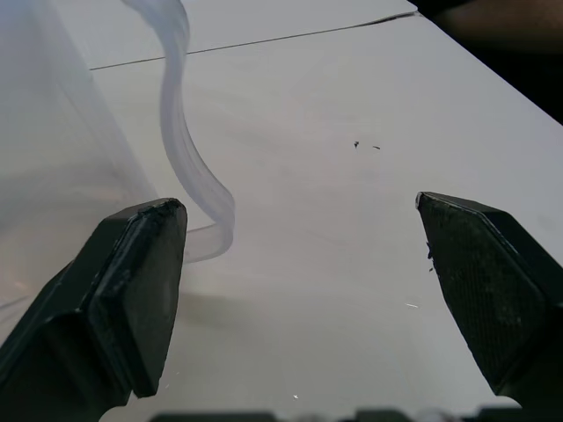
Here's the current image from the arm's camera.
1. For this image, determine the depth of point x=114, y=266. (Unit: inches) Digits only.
2.4
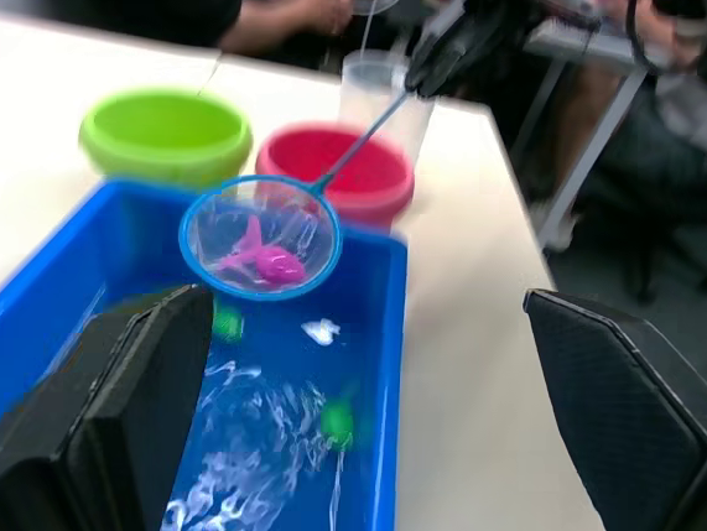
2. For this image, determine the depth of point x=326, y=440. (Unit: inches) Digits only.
9.5
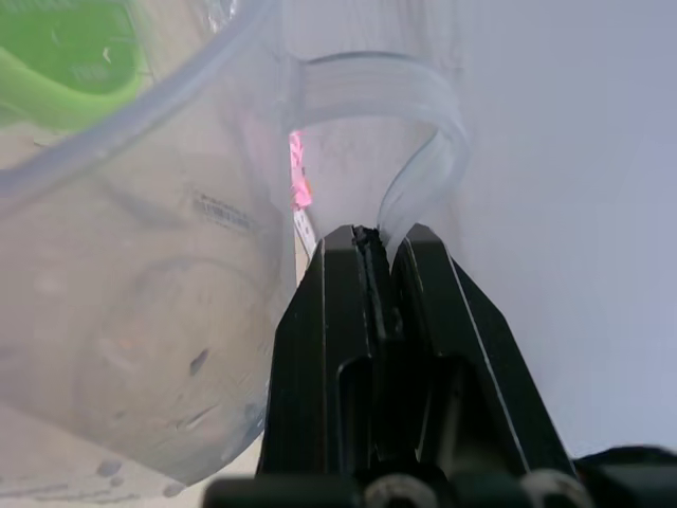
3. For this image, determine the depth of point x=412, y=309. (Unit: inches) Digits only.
2.5
